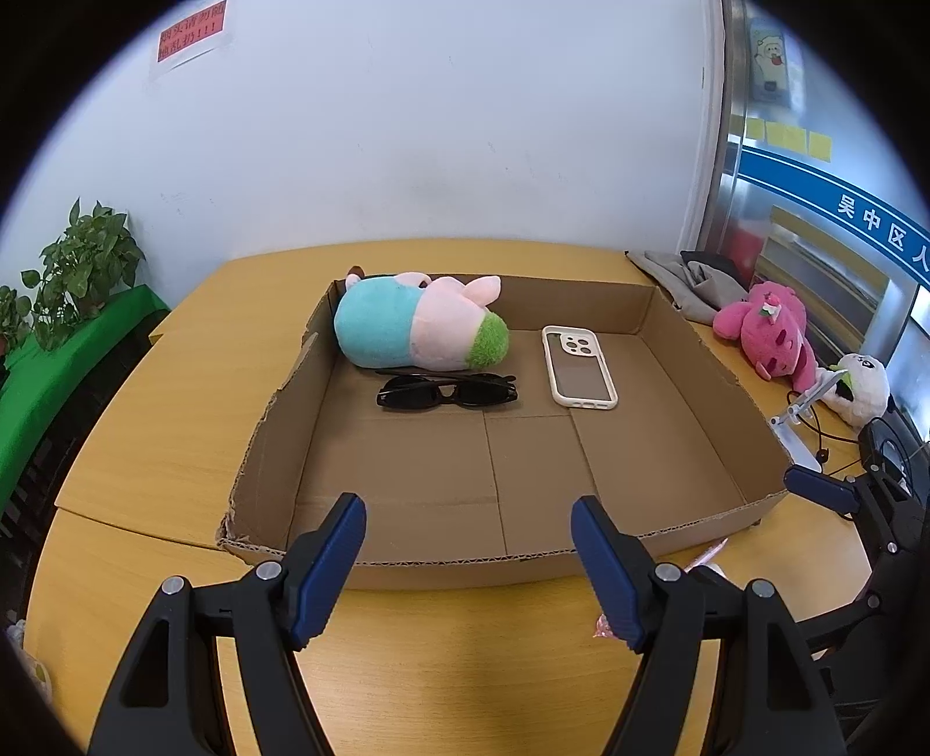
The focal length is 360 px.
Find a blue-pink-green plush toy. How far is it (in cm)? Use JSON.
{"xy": [408, 318], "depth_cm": 34.4}
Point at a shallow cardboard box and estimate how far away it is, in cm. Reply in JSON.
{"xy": [469, 494], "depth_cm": 28.7}
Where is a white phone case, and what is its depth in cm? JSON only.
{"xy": [579, 376], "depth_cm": 40.9}
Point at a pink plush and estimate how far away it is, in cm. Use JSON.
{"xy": [770, 324], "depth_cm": 41.4}
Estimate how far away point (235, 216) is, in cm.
69.9
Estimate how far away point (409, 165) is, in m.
0.70
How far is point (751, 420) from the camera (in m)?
0.28
